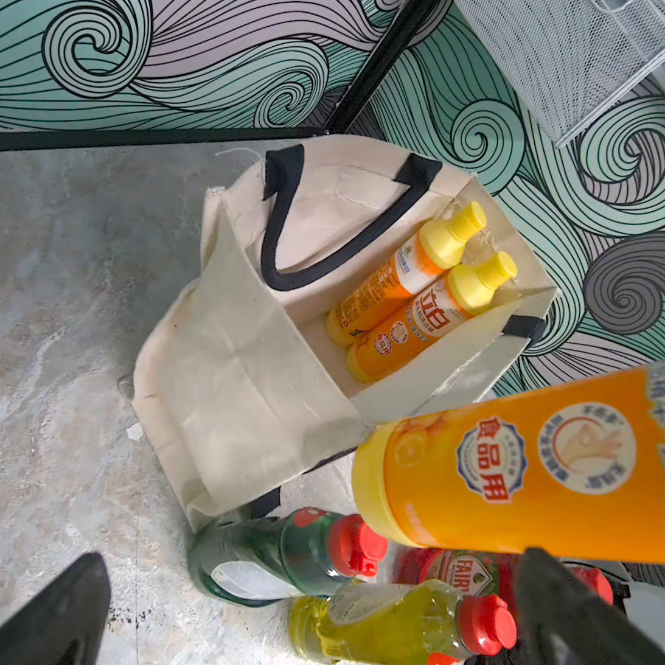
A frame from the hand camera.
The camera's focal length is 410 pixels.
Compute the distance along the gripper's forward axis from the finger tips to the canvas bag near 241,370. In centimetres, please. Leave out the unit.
14.8
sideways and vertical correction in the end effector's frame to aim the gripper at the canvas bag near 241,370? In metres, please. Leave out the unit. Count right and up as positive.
[-0.042, -0.043]
